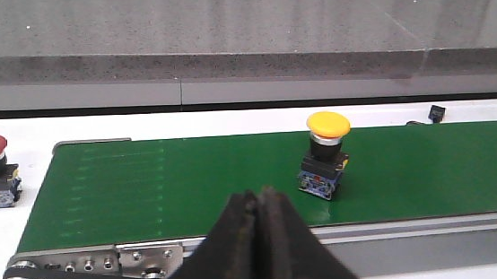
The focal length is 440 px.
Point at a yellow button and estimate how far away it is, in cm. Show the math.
Pixel: (328, 125)
Opposite edges: (307, 124), (350, 124)
Size in the image = 350 − 307 = 43 px
True size ≈ 3.8 cm
Distance from the camera = focal length × true size / size in the image = 440 × 3.8 / 43 = 38.9 cm
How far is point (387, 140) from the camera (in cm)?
49.5
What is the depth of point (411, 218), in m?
0.390
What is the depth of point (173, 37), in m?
0.675
